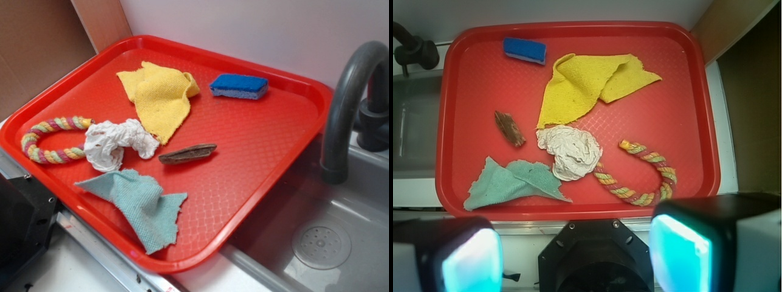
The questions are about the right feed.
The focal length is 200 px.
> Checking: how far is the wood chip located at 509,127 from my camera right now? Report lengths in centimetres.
28.2 centimetres
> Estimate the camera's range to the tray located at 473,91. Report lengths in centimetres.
30.1 centimetres
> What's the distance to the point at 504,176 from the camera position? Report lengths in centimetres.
26.3 centimetres
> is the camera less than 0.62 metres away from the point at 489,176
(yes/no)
yes
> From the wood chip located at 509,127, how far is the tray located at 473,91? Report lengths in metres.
0.090 metres
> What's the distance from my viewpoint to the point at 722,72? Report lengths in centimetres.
31.8 centimetres
